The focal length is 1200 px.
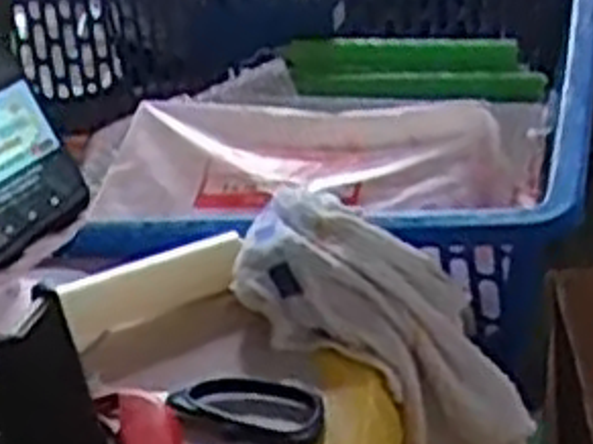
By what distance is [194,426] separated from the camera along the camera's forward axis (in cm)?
55.7

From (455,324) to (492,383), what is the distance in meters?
0.039

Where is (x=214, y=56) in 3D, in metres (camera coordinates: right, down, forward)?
(-0.075, -0.153, 1.103)

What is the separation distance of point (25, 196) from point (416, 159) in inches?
11.34

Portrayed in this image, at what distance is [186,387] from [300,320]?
6.6 cm

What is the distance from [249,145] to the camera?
0.838 meters

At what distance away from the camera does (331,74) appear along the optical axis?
3.347 feet

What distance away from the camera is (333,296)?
0.605 meters

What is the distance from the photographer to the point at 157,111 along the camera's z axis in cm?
88.5

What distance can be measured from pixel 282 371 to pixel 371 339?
0.048 metres

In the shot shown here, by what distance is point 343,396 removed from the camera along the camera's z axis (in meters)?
0.573

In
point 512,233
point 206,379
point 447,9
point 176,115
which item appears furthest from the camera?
point 447,9

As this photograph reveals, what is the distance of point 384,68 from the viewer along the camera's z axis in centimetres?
100.9

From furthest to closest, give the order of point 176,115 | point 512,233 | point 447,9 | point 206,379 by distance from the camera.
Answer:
point 447,9
point 176,115
point 512,233
point 206,379

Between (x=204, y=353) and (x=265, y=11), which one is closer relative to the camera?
(x=204, y=353)

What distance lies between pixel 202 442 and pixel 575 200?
242 millimetres

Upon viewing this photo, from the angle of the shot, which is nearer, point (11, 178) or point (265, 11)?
point (11, 178)

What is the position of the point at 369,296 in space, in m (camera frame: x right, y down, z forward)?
(0.037, 0.037, 0.606)

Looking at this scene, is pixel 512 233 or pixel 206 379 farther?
pixel 512 233

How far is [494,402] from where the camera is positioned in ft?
2.075

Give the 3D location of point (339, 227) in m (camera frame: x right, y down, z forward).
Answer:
(0.022, 0.003, 0.632)

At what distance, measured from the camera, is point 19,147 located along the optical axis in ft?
1.975

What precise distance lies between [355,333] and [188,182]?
26.4cm
